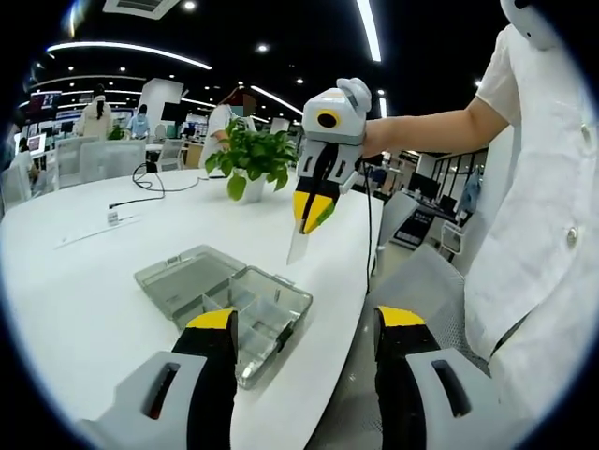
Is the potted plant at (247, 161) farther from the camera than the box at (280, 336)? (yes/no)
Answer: yes
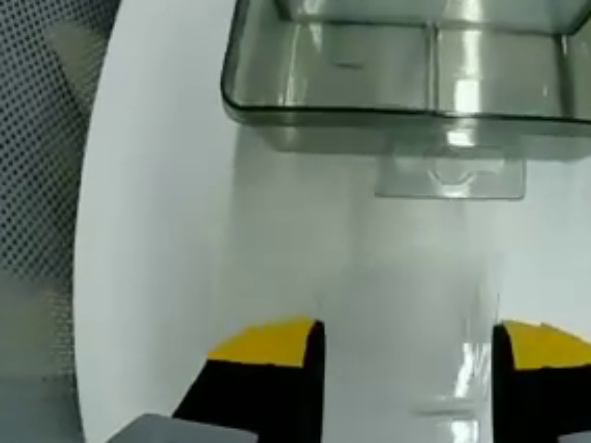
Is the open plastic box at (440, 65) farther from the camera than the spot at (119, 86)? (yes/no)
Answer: no
